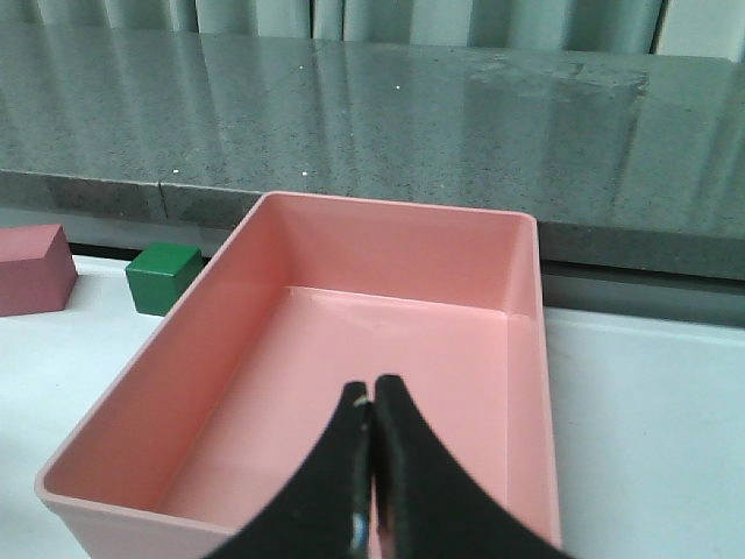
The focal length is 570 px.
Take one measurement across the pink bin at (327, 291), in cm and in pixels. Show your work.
Physical size ≈ 24.8 cm
Edge pixels: (117, 380), (545, 364)
Apparent size = √((545 − 117)² + (380 − 364)²) = 428 px
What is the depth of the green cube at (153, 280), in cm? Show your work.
Physical size ≈ 6.7 cm
Edge pixels: (135, 303), (182, 245)
Apparent size = √((182 − 135)² + (303 − 245)²) = 75 px
Distance = focal length × physical size ÷ apparent size = 570 × 6.7 ÷ 75 = 50.9 cm
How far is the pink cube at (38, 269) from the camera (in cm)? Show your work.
Physical size ≈ 8.0 cm
Edge pixels: (38, 225), (38, 312)
Apparent size = 312 − 225 = 87 px
Distance = focal length × physical size ÷ apparent size = 570 × 8.0 ÷ 87 = 52.4 cm
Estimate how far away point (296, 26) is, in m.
1.049
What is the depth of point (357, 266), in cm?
53.9
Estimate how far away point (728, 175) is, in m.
0.585
